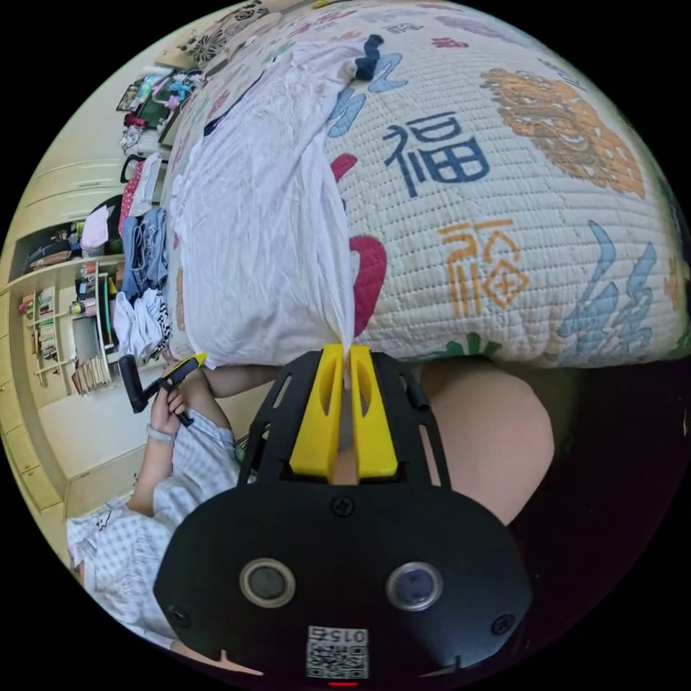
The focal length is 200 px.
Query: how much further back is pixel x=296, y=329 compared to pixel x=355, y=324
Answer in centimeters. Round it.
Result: about 4 centimeters
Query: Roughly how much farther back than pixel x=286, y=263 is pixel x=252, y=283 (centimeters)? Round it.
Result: about 3 centimeters
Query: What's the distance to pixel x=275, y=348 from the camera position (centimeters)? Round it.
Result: about 24 centimeters
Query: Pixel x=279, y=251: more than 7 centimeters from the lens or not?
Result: yep
